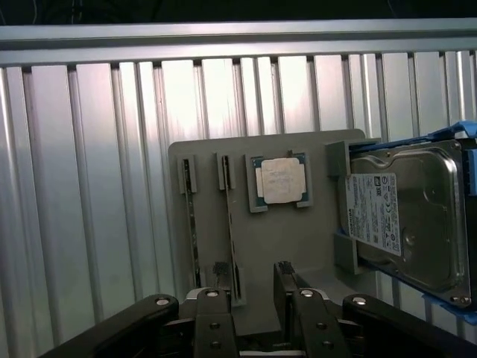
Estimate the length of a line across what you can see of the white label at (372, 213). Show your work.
Physical span ≈ 6.1 cm
Endpoints: (369, 174), (375, 247)
Span in pixels = sqrt((375 - 369)^2 + (247 - 174)^2) = 73 px
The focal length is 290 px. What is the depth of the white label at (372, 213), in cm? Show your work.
Distance from the camera = focal length * physical span / span in pixels = 290 * 6.1 / 73 = 24.2 cm
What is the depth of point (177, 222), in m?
0.290
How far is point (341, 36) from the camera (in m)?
0.319
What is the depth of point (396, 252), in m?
0.217
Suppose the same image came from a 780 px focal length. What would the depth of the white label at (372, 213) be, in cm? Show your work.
Distance from the camera = focal length * physical span / span in pixels = 780 * 6.1 / 73 = 65.2 cm
